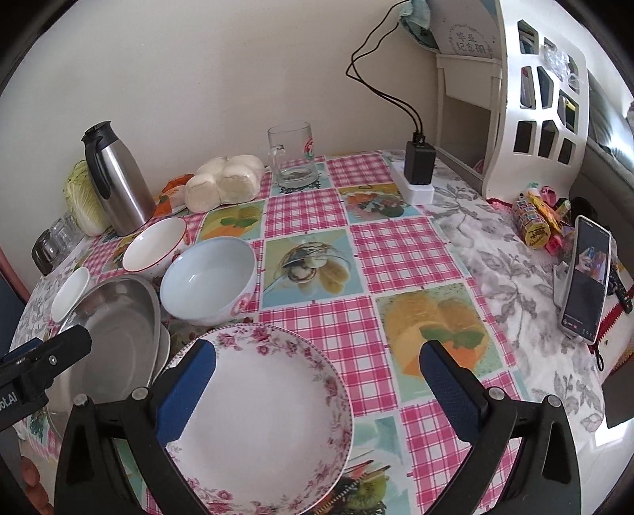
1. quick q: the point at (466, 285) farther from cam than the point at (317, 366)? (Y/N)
Y
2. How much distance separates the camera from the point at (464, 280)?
It's 257 mm away.
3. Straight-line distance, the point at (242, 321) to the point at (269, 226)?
~164 mm
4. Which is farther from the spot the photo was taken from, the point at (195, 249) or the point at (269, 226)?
the point at (269, 226)
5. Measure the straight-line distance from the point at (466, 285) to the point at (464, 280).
About 8 mm, straight-line.
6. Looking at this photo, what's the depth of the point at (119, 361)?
197 mm.
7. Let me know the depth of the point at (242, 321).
Estimated at 258 mm.
